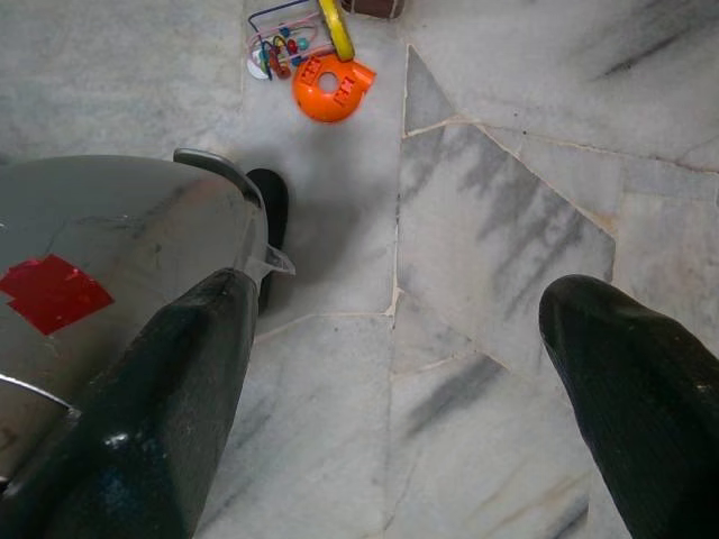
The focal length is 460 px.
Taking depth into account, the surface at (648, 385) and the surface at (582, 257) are 65 cm apart.
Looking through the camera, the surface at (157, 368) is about 6 cm away.
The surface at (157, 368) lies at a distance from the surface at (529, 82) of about 65 cm.
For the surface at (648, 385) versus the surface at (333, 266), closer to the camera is the surface at (648, 385).
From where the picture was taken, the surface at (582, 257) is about 65 cm away.
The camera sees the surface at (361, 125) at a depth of 60 cm.
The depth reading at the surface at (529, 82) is 60 cm.
